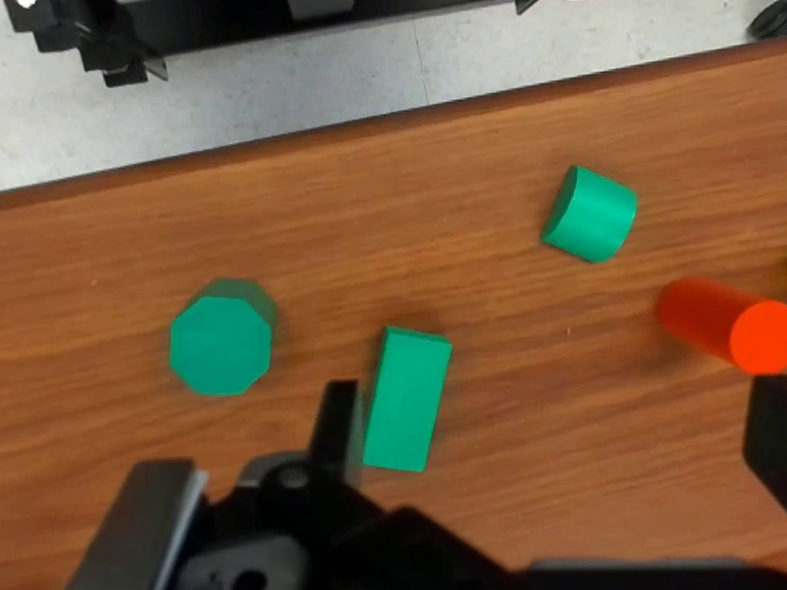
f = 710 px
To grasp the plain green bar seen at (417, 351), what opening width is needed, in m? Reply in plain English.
The physical width of the plain green bar seen at (417, 351) comes out to 0.030 meters.
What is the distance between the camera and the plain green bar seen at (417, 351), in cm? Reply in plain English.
Seen from the camera, the plain green bar seen at (417, 351) lies at a depth of 31.3 centimeters.
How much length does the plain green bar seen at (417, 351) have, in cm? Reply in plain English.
The physical length of the plain green bar seen at (417, 351) comes to roughly 6.4 centimeters.
